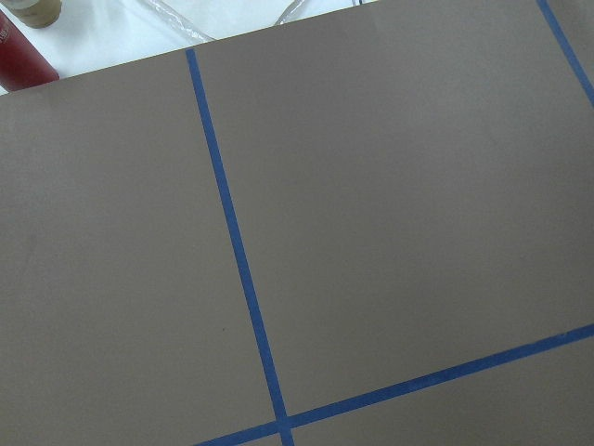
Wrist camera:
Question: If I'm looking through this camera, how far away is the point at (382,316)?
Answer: 40.4 cm.

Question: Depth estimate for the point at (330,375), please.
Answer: 39.2 cm.

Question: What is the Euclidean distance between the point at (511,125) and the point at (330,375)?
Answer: 31.4 cm.

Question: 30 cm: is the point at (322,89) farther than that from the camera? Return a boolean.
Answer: True

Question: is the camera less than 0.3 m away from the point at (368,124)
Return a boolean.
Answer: False

